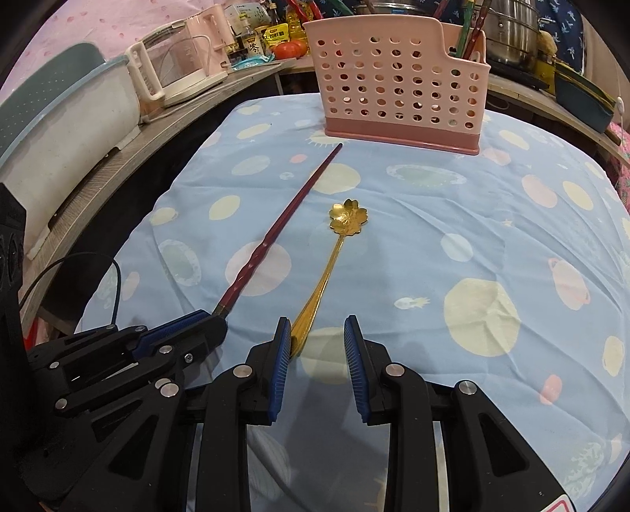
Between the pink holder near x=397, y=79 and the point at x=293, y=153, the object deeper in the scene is the point at x=293, y=153.
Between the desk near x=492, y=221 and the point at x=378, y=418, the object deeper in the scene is the desk near x=492, y=221.
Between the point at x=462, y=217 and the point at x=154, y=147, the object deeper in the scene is the point at x=154, y=147.
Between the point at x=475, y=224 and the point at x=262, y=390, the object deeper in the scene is the point at x=475, y=224.
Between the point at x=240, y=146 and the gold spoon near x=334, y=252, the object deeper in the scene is the point at x=240, y=146.
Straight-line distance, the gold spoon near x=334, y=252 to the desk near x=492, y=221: 127 millimetres.
